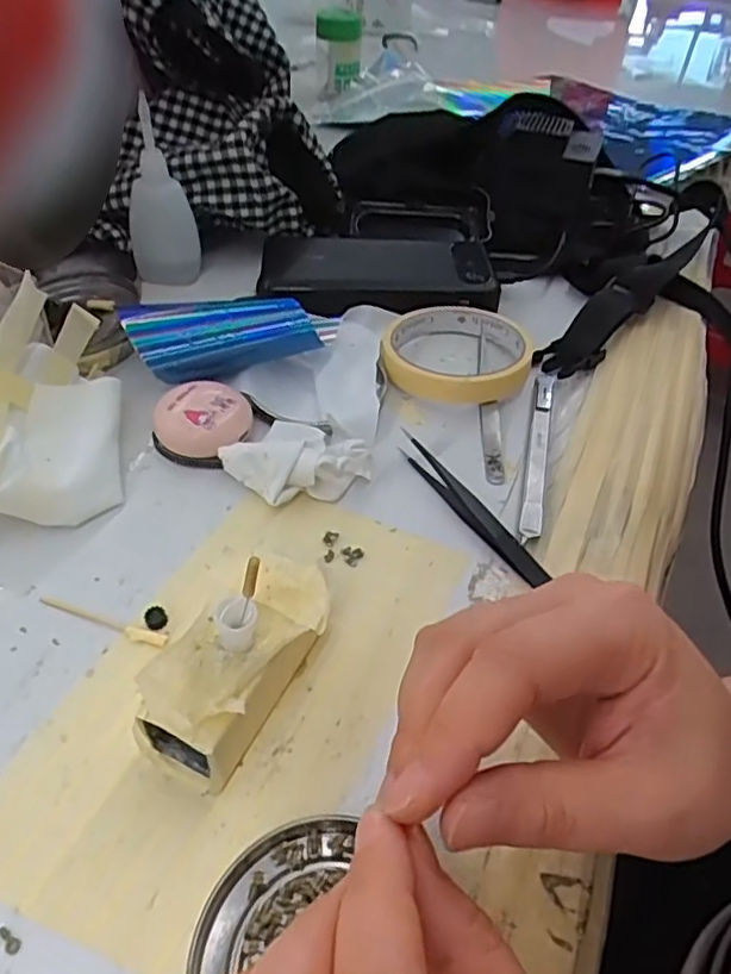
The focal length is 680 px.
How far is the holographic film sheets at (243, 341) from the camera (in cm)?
37.7
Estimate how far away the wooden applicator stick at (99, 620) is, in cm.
28.0
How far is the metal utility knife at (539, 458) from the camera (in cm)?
36.7
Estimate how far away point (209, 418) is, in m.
0.34
